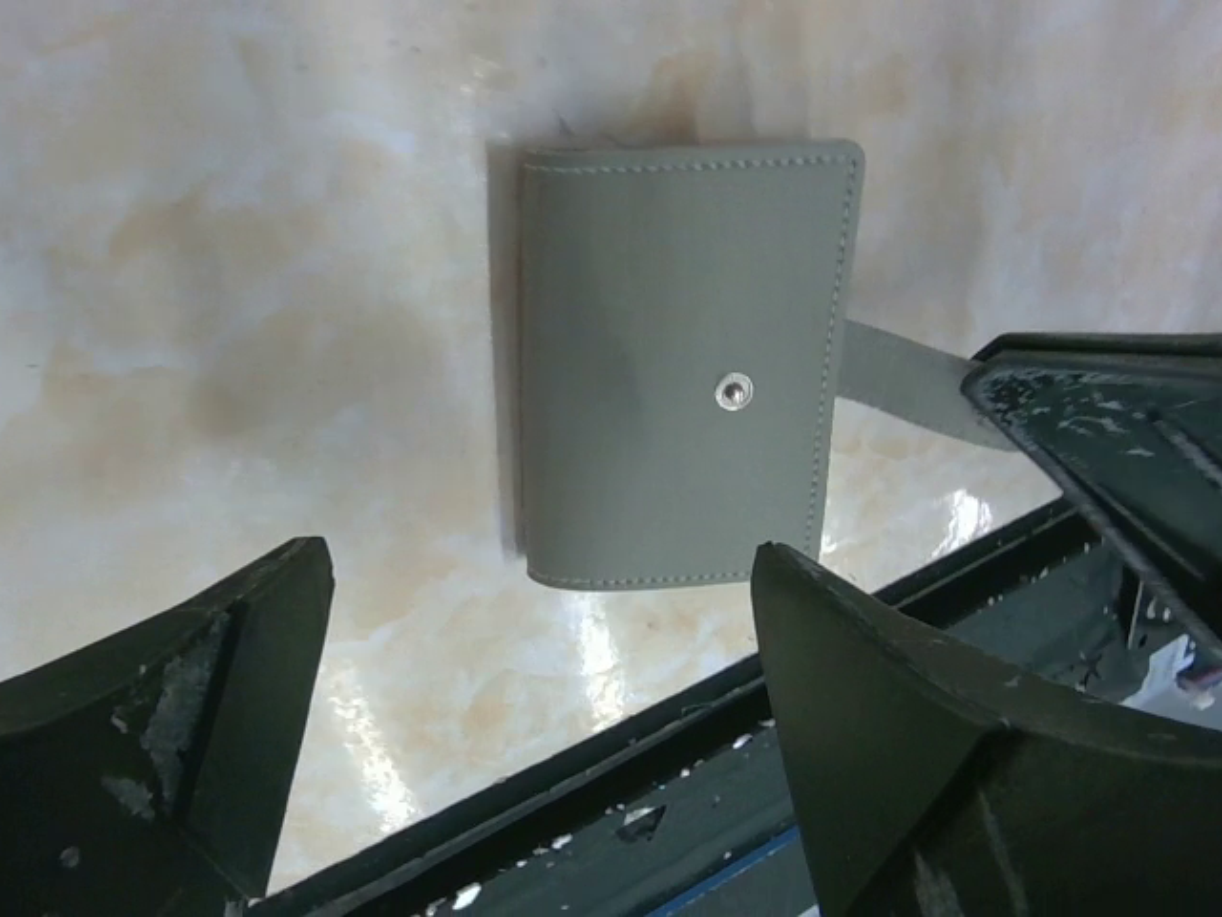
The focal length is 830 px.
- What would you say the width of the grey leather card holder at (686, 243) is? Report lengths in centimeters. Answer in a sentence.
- A grasp on the grey leather card holder at (686, 243) requires a jaw opening of about 7.3 cm.
